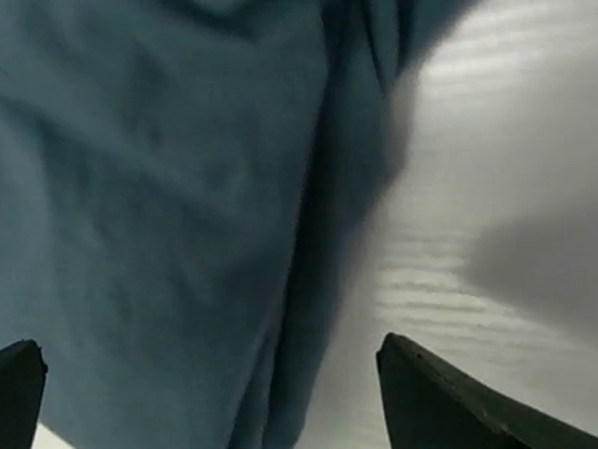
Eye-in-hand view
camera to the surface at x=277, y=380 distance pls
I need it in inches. 8.0 inches
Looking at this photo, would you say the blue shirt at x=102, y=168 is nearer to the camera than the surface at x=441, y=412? no
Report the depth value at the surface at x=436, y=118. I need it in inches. 6.5 inches
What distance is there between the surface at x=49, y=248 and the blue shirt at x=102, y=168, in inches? 1.3 inches
